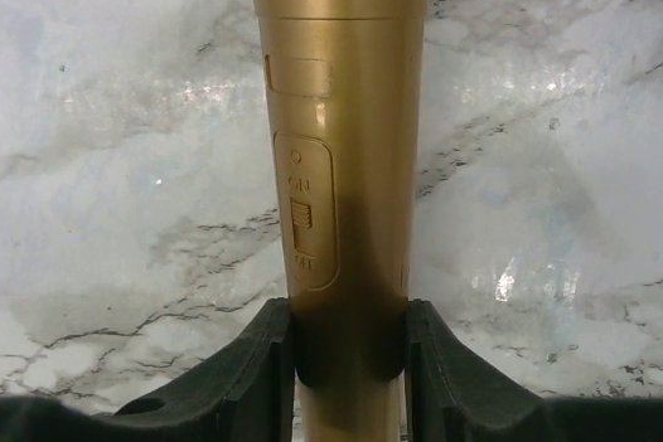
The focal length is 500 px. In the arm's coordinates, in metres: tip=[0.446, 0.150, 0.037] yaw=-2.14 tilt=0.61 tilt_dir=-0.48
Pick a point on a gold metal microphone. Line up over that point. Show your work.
Gold metal microphone: pixel (339, 5)
Spot straight below the gripper: (354, 312)
Gap right in the picture ≈ 0.002 m
Gap up in the picture ≈ 0.076 m
Picture right, in the arm's axes = (cos(yaw), sin(yaw)) = (cos(-2.14), sin(-2.14)) = (-0.539, -0.842)
Picture up, in the arm's axes = (-sin(yaw), cos(yaw)) = (0.842, -0.539)
Move = gap right × picture right + gap up × picture up = 0.002 × (-0.539, -0.842) + 0.076 × (0.842, -0.539) = (0.063, -0.043) m
Target = tip + move = (0.446, 0.150) + (0.063, -0.043) = (0.509, 0.107) m
Distance to move = √(0.063² + (-0.043)²) = 0.076 m
Lined up to begin with (within 0.02 m)? 0.076 ≥ 0.02, so no
